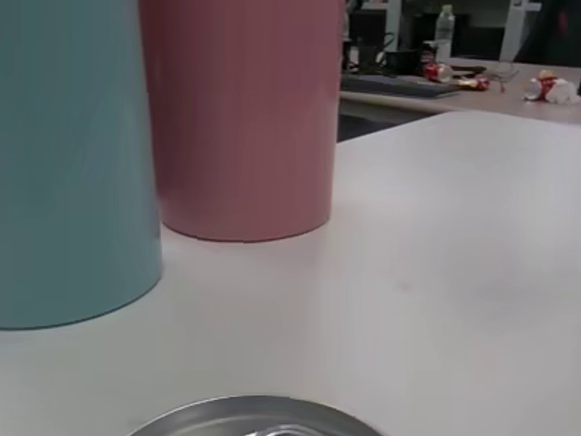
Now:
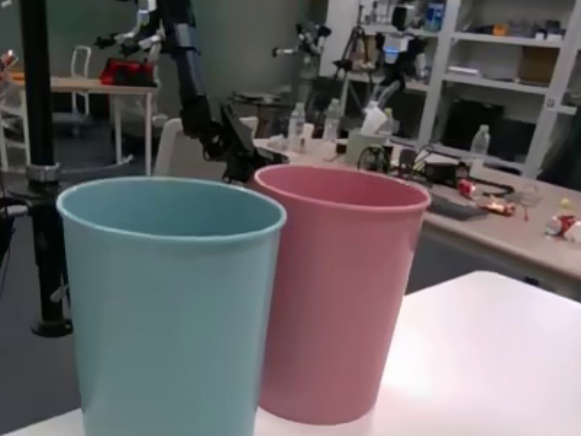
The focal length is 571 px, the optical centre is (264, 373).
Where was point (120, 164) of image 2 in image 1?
hidden
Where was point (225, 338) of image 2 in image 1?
[57, 39]
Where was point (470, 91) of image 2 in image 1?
[432, 3]
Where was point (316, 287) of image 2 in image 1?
[214, 25]
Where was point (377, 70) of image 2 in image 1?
out of view
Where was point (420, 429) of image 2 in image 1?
[387, 234]
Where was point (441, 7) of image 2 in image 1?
out of view
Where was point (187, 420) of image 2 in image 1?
[36, 189]
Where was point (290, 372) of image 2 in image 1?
[206, 170]
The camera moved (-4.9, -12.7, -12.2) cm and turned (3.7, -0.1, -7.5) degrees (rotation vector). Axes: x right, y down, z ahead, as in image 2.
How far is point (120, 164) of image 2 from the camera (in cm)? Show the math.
In image 1: hidden, so can't triangulate
Depth ≈ 535.7 cm
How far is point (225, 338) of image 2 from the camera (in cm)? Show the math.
In image 1: (57, 39)
Lens distortion: small
Without the rotation = (57, 39) rotated by (-3.7, 0.1, 7.5) degrees = (107, 64)
Parallax in y = 64 - 338 = -274 px
Pixels from centre = 64 - 373 = -309 px
Depth = (focal length * move down - pixels from centre * move ahead) / parallax = (571 * (-12.7) - (-309) * (-12.2)) / (-274) = (-7251.7 - 3769.8) / (-274) = -11021.5 / (-274) = 40.2 cm
